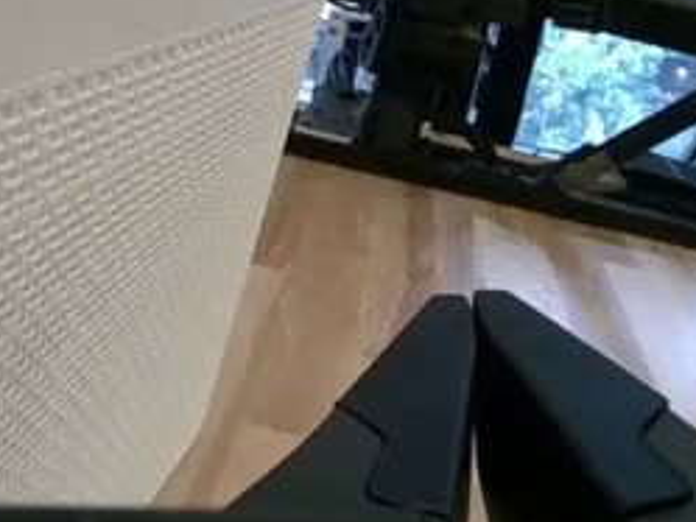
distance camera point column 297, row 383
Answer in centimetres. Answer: Around 45.6 cm.
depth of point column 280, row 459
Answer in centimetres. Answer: About 40.1 cm.
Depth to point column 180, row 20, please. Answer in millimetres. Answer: I'd estimate 196 mm.
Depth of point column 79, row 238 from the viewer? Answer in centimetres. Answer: 19.3 cm.
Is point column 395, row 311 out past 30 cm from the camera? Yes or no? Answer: yes
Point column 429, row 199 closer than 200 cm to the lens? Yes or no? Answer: yes
